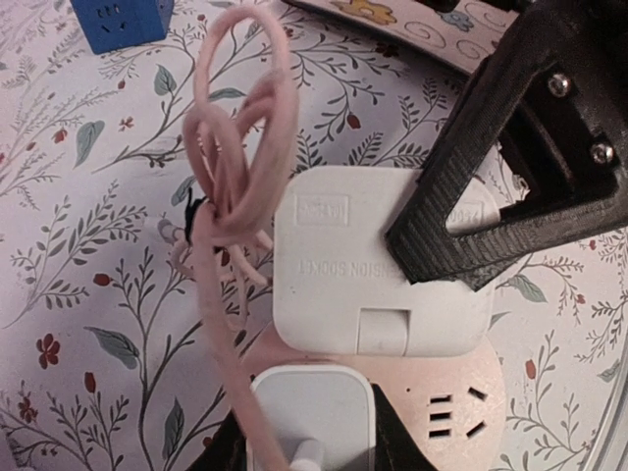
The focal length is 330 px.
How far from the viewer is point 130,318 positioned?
0.437 ft

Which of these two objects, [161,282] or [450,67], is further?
[450,67]

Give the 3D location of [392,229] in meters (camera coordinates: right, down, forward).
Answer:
(0.021, 0.000, 0.084)

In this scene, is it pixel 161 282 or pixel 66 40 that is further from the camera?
pixel 66 40

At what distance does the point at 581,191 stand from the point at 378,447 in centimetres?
8.6

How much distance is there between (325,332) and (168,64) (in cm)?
19.7

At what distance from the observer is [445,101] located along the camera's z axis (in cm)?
19.8

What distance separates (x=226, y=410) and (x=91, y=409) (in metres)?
0.065

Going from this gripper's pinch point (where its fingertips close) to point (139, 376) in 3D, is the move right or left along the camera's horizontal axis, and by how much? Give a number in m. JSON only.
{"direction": "left", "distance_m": 0.075}

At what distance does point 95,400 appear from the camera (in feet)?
0.383

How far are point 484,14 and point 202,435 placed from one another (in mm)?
380

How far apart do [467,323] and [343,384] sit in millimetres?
41

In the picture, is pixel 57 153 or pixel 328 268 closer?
pixel 328 268

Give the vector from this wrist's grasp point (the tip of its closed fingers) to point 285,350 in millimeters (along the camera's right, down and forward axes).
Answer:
(-9, -12, 13)

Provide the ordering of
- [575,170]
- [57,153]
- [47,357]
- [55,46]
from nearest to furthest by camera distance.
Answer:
[575,170] < [47,357] < [57,153] < [55,46]

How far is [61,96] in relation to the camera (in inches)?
6.94

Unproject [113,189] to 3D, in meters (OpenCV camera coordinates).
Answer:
(-0.104, -0.022, 0.155)

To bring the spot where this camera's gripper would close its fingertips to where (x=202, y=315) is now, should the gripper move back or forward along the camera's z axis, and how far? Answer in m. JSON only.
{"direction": "forward", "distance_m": 0.044}

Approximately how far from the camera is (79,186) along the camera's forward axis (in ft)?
0.504

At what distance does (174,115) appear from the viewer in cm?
17.5

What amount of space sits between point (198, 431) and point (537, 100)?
16.9cm

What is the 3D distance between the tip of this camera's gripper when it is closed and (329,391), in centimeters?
2.4

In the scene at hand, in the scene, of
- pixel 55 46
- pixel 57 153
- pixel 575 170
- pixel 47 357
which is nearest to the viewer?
pixel 575 170

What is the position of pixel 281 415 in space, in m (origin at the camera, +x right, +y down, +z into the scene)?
(-0.007, 0.045, 0.074)

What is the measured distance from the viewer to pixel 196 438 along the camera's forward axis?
11.7 cm

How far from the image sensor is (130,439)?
11.3cm

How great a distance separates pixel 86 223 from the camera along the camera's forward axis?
14.7cm
